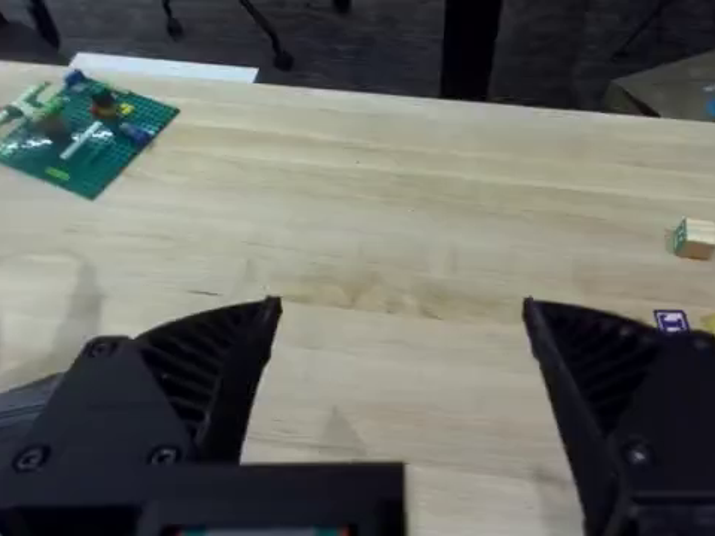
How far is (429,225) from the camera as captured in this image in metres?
0.585

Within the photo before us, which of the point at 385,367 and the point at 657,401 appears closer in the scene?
the point at 657,401

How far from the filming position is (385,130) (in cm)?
66.7

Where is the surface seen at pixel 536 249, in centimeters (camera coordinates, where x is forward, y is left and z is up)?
(56.0, -18.9, 2.0)

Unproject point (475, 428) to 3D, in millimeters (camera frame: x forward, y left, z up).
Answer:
(465, -102, -138)

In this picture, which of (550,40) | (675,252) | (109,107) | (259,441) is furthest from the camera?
(550,40)

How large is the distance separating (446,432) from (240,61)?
2094mm

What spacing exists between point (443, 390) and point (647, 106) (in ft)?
5.258

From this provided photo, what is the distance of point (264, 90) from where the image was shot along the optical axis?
71.9 centimetres

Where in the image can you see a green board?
(82, 125)

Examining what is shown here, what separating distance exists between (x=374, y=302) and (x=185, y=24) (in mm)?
2281

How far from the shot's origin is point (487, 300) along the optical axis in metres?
0.531

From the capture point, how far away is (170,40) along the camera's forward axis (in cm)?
233.4

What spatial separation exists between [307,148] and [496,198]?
0.233 meters

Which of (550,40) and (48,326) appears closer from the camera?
(48,326)

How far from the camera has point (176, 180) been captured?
0.640 meters

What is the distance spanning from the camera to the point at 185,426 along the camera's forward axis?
120mm

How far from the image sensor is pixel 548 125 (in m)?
0.658
